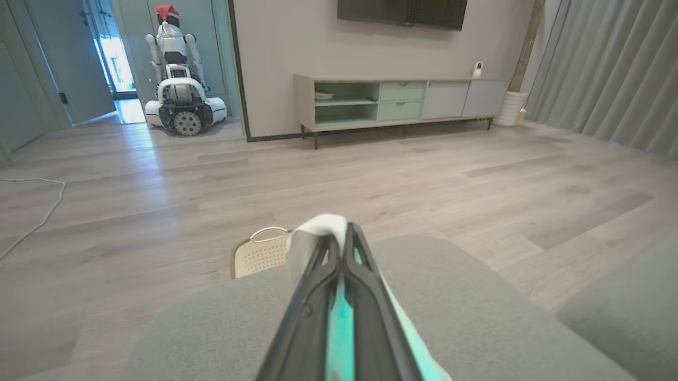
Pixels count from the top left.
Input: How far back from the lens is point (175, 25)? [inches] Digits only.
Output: 81.9
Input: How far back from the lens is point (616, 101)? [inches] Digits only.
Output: 97.1
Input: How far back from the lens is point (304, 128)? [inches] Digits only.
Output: 89.5
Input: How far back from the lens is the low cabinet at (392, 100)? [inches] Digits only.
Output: 82.0
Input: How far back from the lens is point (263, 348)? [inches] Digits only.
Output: 11.0
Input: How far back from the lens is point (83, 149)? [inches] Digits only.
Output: 75.6
